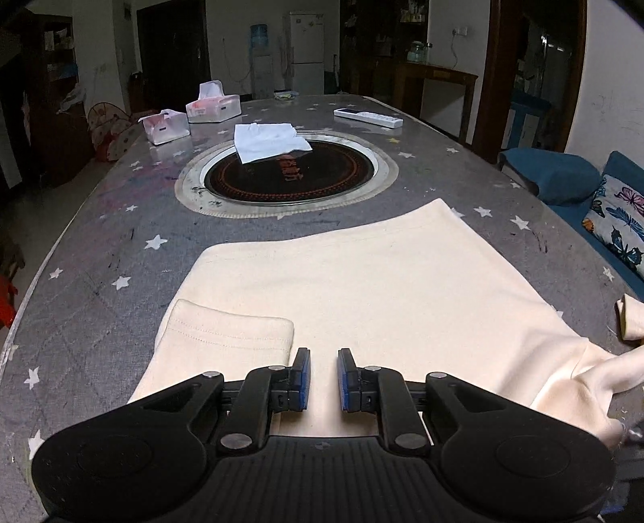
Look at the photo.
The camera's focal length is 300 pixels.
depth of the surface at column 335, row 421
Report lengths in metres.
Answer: The surface at column 335, row 421 sits about 0.140 metres away.
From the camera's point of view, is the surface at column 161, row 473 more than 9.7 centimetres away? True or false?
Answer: false
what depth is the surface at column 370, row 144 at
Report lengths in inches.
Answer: Roughly 18.2 inches.
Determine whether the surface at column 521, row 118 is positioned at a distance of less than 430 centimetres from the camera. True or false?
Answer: true
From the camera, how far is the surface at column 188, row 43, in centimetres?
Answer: It's roughly 297.5 centimetres from the lens.
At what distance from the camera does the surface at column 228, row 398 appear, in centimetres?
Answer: Roughly 8.7 centimetres.
